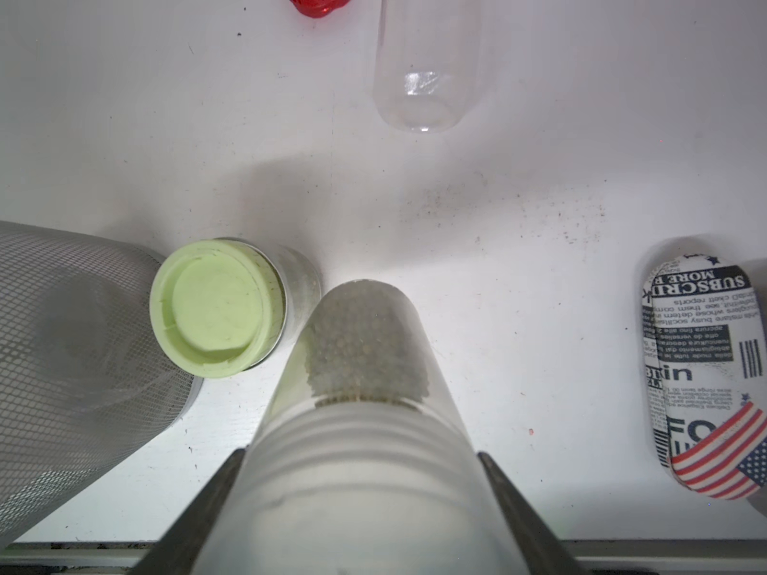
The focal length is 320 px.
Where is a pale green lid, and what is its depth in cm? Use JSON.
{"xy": [215, 292], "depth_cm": 20.1}
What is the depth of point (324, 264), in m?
0.295
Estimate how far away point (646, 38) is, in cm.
24.8
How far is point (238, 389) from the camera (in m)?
0.314
